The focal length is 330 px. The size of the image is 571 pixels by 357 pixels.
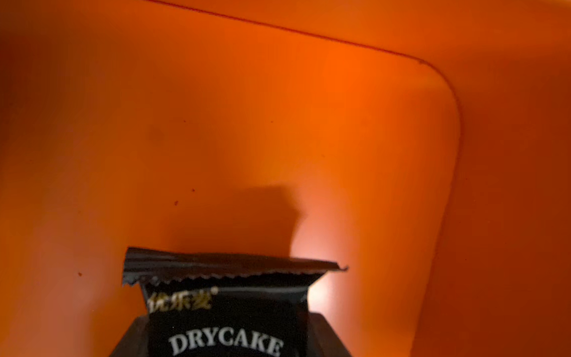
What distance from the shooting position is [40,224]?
8.4 cm

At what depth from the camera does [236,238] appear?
0.10 metres

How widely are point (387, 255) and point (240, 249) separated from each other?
0.04 meters

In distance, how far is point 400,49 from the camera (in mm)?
93

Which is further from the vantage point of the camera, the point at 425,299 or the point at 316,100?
the point at 425,299

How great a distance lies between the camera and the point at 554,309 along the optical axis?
81 mm

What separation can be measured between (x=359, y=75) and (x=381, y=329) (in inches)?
2.93

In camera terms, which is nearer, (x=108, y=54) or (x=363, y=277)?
(x=108, y=54)

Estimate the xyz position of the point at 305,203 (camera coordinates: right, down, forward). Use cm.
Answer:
(0.5, 0.6, 10.3)

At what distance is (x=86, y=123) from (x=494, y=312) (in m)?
0.11

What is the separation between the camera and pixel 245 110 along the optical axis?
92 millimetres

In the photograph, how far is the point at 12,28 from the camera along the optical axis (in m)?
0.07

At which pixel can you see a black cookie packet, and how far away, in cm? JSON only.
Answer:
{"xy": [229, 287], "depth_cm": 8.1}

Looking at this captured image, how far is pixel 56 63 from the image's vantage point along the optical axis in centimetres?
7.6

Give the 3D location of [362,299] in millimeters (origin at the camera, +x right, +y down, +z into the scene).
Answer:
(22, 34, 115)

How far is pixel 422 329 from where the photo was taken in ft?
0.39

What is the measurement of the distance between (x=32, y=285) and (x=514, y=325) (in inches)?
4.73
